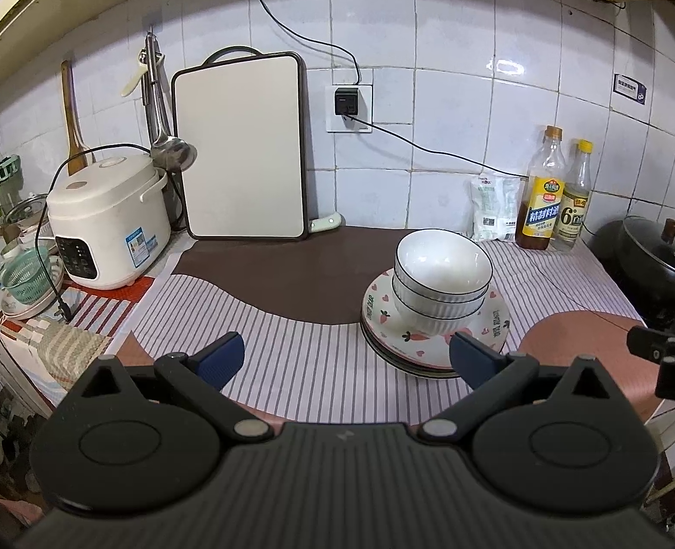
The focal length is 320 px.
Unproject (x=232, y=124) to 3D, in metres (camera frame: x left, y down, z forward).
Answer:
(0.198, -0.279, 0.538)

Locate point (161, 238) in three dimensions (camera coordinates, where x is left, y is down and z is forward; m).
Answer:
(0.364, -0.072, 0.593)

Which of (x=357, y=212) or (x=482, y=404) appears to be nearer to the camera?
(x=482, y=404)

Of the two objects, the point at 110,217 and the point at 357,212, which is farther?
the point at 357,212

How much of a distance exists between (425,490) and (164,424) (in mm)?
54

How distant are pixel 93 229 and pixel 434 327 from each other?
0.544 metres

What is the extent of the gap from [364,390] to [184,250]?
47.3 centimetres

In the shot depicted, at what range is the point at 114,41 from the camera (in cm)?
43.8

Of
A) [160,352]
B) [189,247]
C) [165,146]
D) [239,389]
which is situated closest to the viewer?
[239,389]

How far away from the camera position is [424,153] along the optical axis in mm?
575

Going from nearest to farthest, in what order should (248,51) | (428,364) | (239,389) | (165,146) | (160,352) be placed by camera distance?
(428,364) < (239,389) < (160,352) < (248,51) < (165,146)

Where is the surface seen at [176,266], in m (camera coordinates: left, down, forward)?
(0.315, -0.013, 0.574)

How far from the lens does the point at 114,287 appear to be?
502 millimetres

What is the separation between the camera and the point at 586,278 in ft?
1.662

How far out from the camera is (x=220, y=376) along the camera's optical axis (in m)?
0.115

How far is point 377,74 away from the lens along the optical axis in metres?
0.494

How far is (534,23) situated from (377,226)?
1.808 feet

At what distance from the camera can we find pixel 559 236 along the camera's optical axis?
578mm

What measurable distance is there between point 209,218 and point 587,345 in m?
0.739

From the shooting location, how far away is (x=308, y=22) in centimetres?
44.1

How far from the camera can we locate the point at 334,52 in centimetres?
47.4

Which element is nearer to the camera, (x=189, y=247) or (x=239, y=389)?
(x=239, y=389)

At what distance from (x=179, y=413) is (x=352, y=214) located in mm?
634
